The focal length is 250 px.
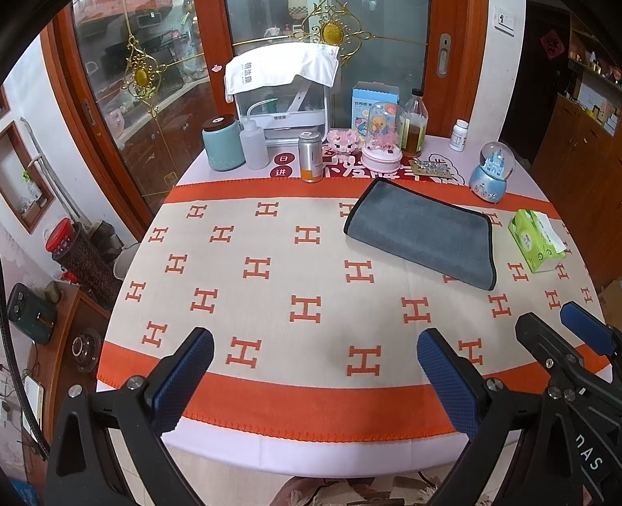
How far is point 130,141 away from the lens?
0.847m

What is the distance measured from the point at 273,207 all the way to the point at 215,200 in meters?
0.154

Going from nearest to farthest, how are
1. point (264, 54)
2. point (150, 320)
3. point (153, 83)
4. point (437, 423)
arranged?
point (437, 423) → point (150, 320) → point (264, 54) → point (153, 83)

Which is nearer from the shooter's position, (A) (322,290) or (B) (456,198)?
(A) (322,290)

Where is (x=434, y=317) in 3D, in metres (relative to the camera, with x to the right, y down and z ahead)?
(0.194, 0.101, 0.349)

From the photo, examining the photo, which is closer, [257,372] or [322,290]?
[257,372]

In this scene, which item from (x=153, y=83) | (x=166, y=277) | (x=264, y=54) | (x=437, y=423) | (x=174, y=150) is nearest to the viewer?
(x=437, y=423)

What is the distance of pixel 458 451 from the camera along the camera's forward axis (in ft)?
0.708

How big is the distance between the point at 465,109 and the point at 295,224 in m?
0.726

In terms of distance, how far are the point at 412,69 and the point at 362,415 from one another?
0.905 meters

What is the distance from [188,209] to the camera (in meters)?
0.541

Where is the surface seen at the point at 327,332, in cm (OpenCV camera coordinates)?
(2.4, 11.6, 34.9)

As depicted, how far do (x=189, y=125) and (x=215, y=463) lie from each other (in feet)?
3.479

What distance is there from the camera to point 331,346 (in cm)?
33.7

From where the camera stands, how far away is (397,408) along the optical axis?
0.895 ft

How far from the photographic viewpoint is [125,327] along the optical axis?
0.359 metres

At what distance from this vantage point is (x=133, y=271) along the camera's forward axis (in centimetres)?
43.9

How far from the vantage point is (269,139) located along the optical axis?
0.670 metres

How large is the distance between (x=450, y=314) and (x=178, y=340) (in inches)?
17.50

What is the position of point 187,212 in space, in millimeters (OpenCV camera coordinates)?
(-293, -98, 535)

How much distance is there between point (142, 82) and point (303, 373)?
1.077 meters

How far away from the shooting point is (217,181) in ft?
1.971
